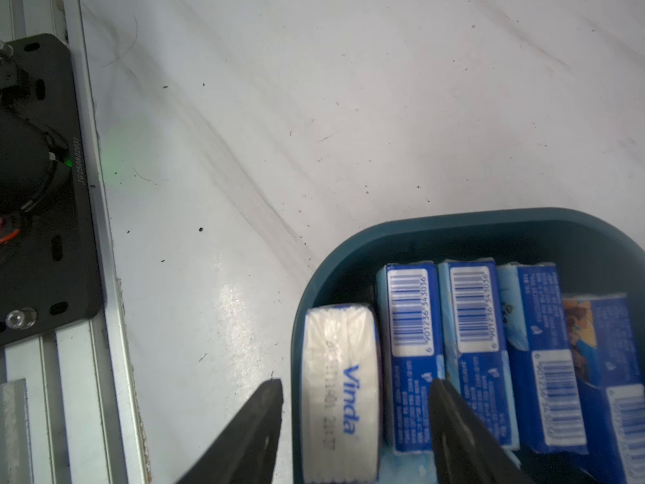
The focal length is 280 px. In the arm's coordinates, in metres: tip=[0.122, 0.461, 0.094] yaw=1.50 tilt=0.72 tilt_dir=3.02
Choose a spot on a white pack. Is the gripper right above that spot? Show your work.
White pack: pixel (341, 354)
Spot straight below the gripper: (358, 396)
Offset right in the picture ≈ -0.007 m
Offset up in the picture ≈ 0.013 m
Picture right, in the arm's axes = (cos(yaw), sin(yaw)) = (cos(1.50), sin(1.50)) = (0.071, 0.997)
Picture up, in the arm's axes = (-sin(yaw), cos(yaw)) = (-0.997, 0.071)
Move = offset right × picture right + offset up × picture up = -0.007 × (0.071, 0.997) + 0.013 × (-0.997, 0.071) = (-0.013, -0.006) m
New position = tip + move = (0.122, 0.461) + (-0.013, -0.006) = (0.109, 0.455) m
Length of the move = √((-0.013)² + (-0.006)²) = 0.014 m
Lined up (within 0.02 m)? 0.014 < 0.02, so yes
